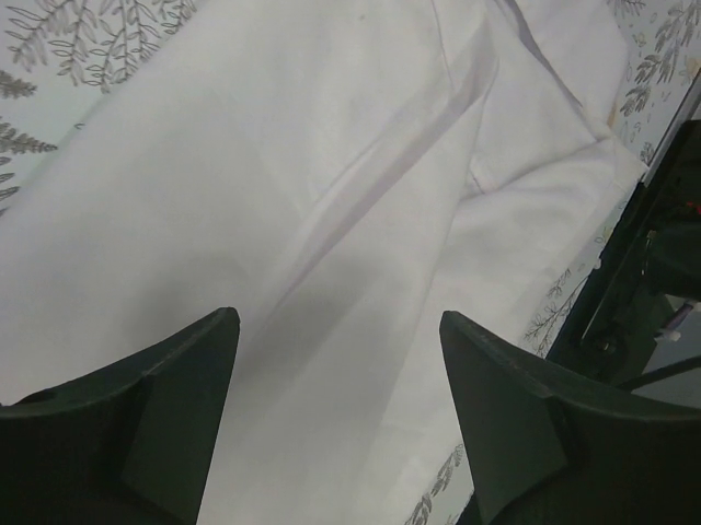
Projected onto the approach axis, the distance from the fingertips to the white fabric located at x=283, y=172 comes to 5.8 centimetres.
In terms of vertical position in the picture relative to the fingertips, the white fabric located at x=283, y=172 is further up.
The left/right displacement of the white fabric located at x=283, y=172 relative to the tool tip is 2.3 centimetres to the left.
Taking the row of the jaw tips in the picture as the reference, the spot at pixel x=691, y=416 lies below it.
